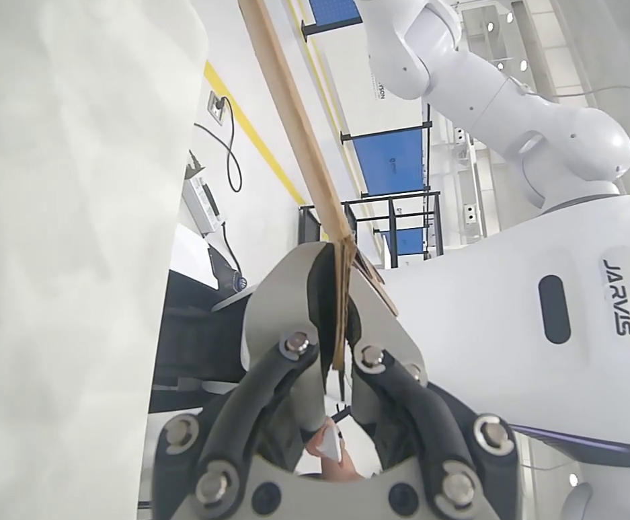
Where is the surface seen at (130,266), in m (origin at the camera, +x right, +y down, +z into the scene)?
(-0.206, 0.008, 0.371)

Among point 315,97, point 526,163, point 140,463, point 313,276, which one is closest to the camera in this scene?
point 313,276

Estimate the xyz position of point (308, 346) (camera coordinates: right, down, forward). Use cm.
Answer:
(-0.2, 2.4, 8.9)

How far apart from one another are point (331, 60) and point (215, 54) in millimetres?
2270

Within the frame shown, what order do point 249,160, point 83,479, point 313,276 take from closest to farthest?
point 313,276 < point 83,479 < point 249,160

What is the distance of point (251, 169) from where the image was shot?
196.3 cm

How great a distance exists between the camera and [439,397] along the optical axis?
0.250ft

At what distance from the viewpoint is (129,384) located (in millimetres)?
349

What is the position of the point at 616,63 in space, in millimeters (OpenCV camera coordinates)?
(3624, -2387, 3434)

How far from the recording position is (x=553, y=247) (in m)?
0.32

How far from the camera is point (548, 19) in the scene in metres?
4.21

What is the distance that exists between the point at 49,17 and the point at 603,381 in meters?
0.60

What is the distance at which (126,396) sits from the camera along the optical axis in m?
0.34

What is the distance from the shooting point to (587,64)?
388.4cm

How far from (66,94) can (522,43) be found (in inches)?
254.78

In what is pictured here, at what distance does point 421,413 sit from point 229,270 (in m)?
0.98

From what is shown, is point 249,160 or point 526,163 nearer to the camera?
point 526,163

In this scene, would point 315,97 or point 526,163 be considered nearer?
point 526,163

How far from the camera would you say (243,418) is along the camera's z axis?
0.07 metres

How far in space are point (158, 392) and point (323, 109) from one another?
3489mm

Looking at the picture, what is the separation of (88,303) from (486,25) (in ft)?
21.72

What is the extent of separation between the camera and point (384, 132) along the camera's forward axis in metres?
3.96

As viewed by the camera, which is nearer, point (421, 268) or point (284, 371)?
point (284, 371)
